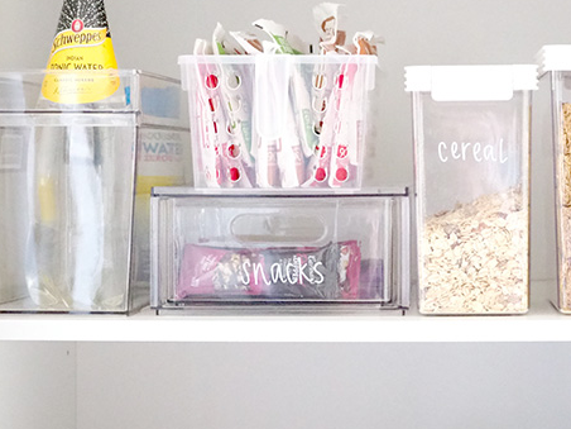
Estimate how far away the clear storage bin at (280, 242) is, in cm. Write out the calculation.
Opposite edges: (151, 248), (410, 248)
Actual size ≈ 26.7 cm
Size in pixels = 410 − 151 = 259 px
Focal length ≈ 1000 px
Depth = focal length × actual size ÷ size in pixels = 1000 × 26.7 ÷ 259 = 103.1 cm
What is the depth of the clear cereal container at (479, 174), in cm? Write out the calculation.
Opposite edges: (471, 65), (476, 316)
Actual size ≈ 25.1 cm
Size in pixels = √((476 − 471)² + (316 − 65)²) = 251 px
Depth = focal length × actual size ÷ size in pixels = 1000 × 25.1 ÷ 251 = 100.0 cm
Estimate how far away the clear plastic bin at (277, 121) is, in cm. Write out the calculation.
Opposite edges: (189, 118), (372, 118)
Actual size ≈ 18.9 cm
Size in pixels = 372 − 189 = 183 px
Depth = focal length × actual size ÷ size in pixels = 1000 × 18.9 ÷ 183 = 103.3 cm
